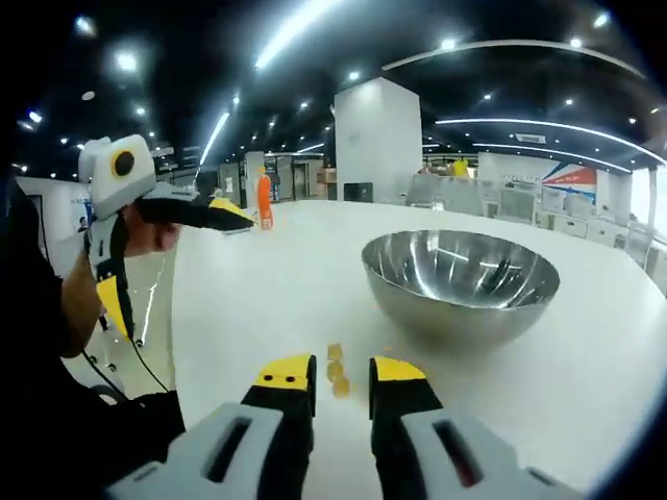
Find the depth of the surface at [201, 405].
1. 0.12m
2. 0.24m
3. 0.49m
1.
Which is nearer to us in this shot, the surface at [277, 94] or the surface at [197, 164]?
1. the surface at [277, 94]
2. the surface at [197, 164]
1.
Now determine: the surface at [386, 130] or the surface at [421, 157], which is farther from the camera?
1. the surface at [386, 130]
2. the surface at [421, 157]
2.
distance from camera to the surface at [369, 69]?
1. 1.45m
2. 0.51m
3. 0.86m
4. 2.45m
4.
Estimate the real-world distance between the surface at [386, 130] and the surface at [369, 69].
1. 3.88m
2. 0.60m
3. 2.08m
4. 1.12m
4.
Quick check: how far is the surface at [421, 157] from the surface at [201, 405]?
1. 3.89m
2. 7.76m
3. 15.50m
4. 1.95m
1.
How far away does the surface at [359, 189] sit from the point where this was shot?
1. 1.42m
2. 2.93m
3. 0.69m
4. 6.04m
2.
